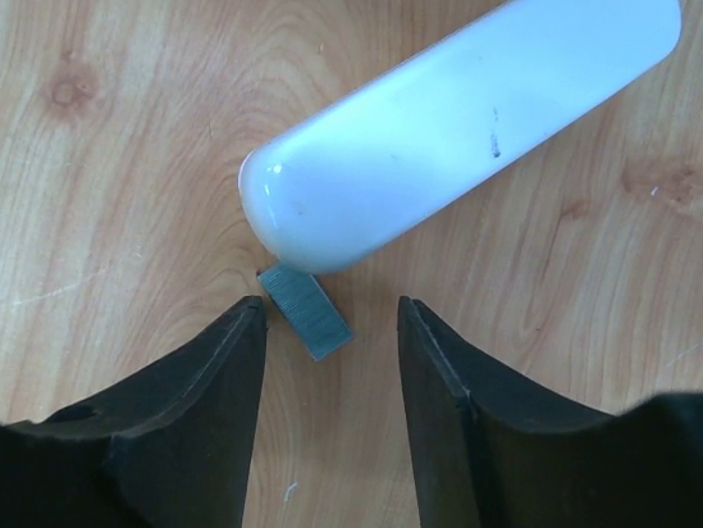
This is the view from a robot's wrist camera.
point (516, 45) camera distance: 106 millimeters
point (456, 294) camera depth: 162 millimeters
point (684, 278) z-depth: 174 millimeters
